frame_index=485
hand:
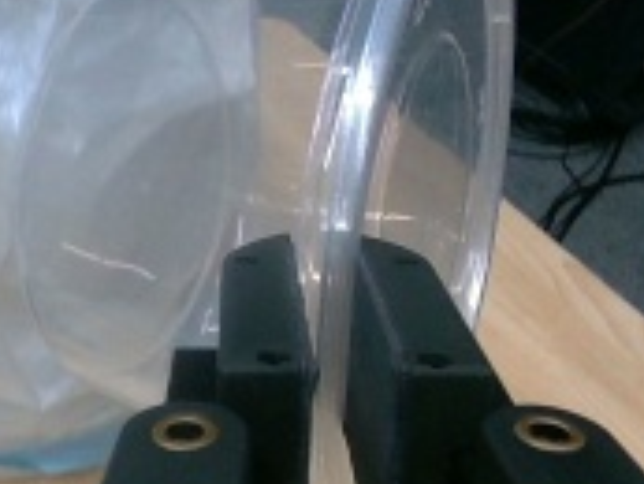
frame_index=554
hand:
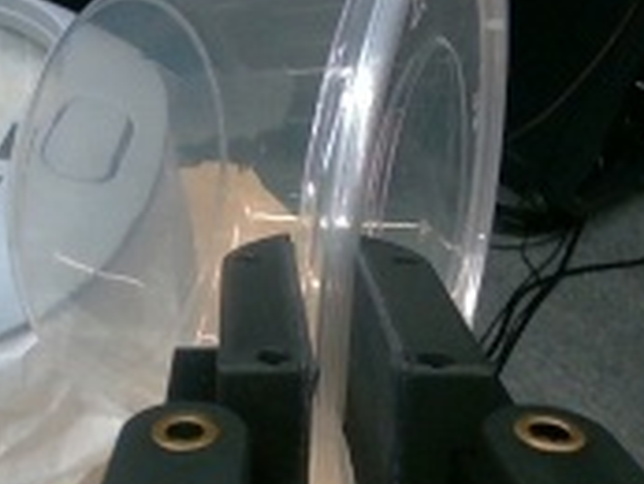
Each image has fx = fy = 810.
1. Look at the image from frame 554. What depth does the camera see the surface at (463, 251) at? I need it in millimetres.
Around 206 mm.
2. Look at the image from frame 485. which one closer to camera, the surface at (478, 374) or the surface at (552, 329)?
The surface at (478, 374).
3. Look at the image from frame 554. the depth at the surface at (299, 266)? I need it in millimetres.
Around 103 mm.
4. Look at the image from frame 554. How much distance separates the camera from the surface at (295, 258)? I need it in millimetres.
Around 106 mm.
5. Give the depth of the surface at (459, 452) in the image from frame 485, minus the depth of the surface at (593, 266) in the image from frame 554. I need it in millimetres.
-1583 mm.
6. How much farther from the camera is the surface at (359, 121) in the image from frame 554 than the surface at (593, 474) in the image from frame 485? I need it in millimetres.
30 mm.
